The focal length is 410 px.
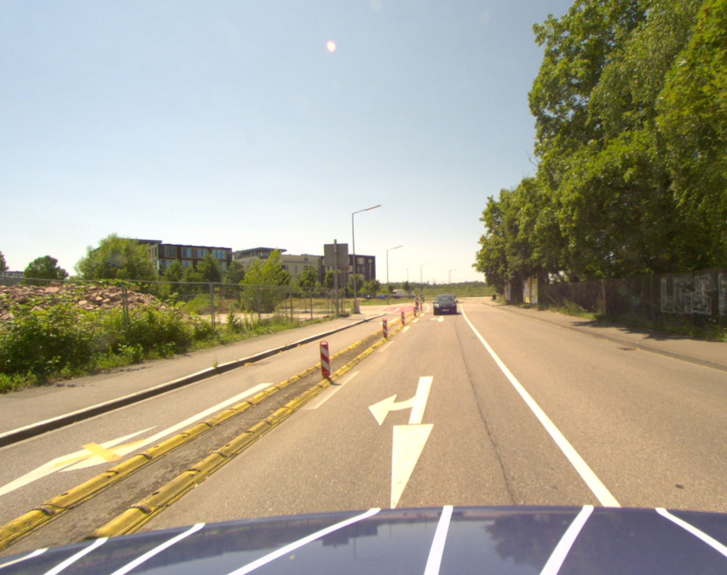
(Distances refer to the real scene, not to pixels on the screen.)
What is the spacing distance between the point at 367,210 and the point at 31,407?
28793 mm

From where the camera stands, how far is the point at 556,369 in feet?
27.2

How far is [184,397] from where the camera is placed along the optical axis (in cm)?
837

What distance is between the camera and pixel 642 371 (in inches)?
294

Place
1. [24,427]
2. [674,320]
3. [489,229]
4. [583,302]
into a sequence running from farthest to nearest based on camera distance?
[489,229] → [583,302] → [674,320] → [24,427]

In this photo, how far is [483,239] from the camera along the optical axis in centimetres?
4111

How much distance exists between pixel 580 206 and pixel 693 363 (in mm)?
6917

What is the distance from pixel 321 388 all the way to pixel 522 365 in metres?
4.45

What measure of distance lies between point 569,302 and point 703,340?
39.4 feet

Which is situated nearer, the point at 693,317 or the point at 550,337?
the point at 693,317

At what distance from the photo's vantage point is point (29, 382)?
29.5ft

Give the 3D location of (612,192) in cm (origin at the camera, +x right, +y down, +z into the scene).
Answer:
(882, -340, 1323)

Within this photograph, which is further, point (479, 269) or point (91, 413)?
point (479, 269)

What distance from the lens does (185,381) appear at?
9371 millimetres

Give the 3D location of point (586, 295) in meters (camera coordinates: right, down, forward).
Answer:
(12.63, 0.45, 21.24)

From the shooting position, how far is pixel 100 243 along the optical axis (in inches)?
2072

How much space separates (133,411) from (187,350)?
231 inches

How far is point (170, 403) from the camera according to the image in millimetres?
8014

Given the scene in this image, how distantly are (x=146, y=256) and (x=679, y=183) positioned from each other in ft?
185

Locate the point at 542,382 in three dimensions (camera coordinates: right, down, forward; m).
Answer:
(3.40, 1.77, 7.19)

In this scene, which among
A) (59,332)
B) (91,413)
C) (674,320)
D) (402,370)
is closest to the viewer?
(91,413)

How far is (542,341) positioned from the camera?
503 inches
